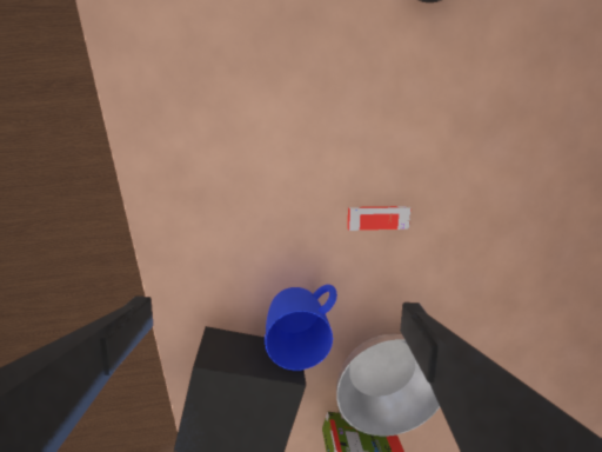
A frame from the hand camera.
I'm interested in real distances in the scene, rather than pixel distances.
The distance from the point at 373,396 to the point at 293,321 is 18.2 centimetres.
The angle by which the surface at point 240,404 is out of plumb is 90 degrees.
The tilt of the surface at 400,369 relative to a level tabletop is 0 degrees.
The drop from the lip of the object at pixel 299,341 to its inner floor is 7.0 centimetres.
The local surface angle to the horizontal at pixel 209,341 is 90 degrees.
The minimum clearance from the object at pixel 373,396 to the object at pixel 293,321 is 4.7 centimetres.
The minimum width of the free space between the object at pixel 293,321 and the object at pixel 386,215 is 7.3 centimetres.
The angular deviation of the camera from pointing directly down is 17 degrees.
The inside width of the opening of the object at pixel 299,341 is 7.8 centimetres.
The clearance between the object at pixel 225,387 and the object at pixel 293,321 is 1.0 centimetres.
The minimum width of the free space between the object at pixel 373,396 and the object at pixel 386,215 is 14.3 centimetres.
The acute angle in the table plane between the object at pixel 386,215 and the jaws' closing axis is 1 degree.
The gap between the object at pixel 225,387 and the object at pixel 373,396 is 5.3 centimetres.
